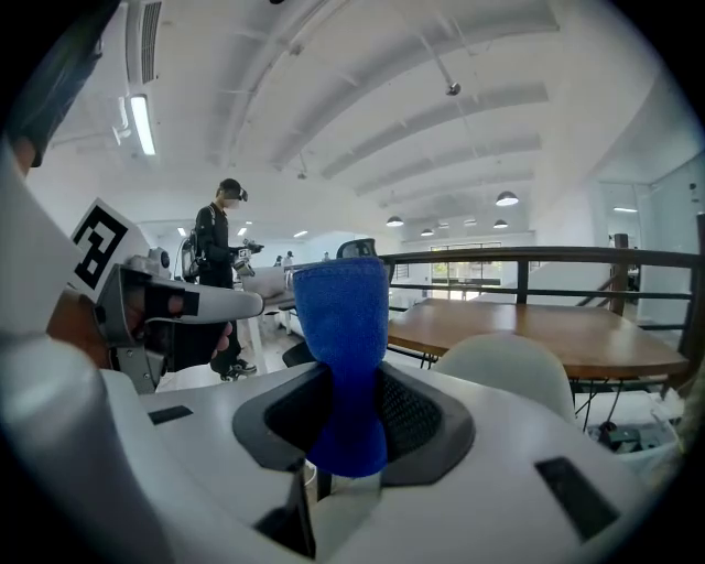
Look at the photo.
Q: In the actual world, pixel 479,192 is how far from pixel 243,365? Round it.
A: 655 cm
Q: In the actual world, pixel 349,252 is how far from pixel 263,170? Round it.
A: 380 cm
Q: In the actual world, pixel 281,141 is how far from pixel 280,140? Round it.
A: 4 cm
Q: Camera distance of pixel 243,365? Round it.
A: 131 cm
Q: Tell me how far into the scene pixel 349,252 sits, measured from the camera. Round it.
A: 116 cm
